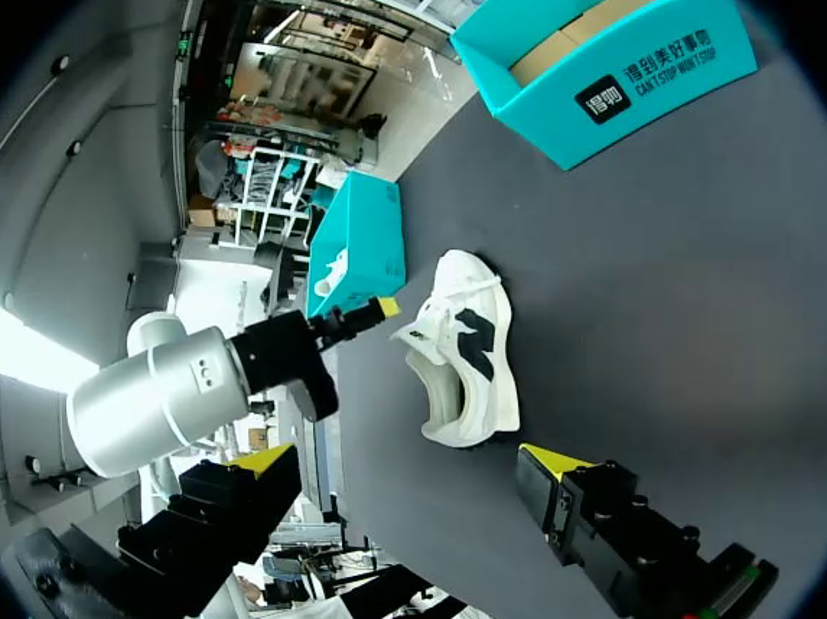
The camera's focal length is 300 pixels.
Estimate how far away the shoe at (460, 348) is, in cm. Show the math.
Actual size ≈ 13.8 cm
Edges: (409, 364), (507, 334)
Size in the image = √((507 − 409)² + (364 − 334)²) = 102 px
Depth = focal length × actual size / size in the image = 300 × 13.8 / 102 = 40.6 cm
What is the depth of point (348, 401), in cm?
92.3
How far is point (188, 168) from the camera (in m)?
3.202
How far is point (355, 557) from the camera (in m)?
1.850
